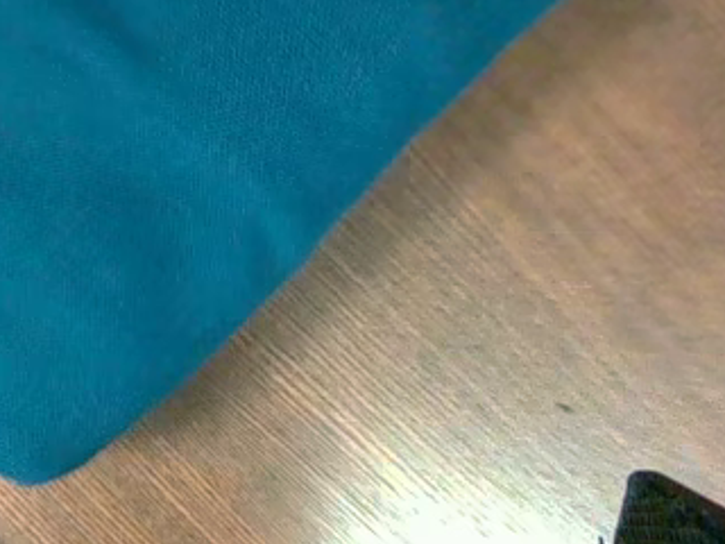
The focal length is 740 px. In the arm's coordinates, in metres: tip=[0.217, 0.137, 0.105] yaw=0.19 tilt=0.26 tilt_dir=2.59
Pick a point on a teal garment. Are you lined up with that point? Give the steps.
Teal garment: pixel (16, 85)
Spot straight below the gripper: (346, 264)
Error right in the picture ≈ -0.068 m
Error up in the picture ≈ 0.051 m
Picture right, in the arm's axes = (cos(yaw), sin(yaw)) = (cos(0.19), sin(0.19)) = (0.982, 0.189)
Picture up, in the arm's axes = (-sin(yaw), cos(yaw)) = (-0.189, 0.982)
Move = error right × picture right + error up × picture up = -0.068 × (0.982, 0.189) + 0.051 × (-0.189, 0.982) = (-0.076, 0.037) m
Goal = tip + move = (0.217, 0.137) + (-0.076, 0.037) = (0.141, 0.174) m
Length of the move = √((-0.076)² + 0.037²) = 0.085 m
Lined up (within 0.02 m)? 0.085 ≥ 0.02, so no
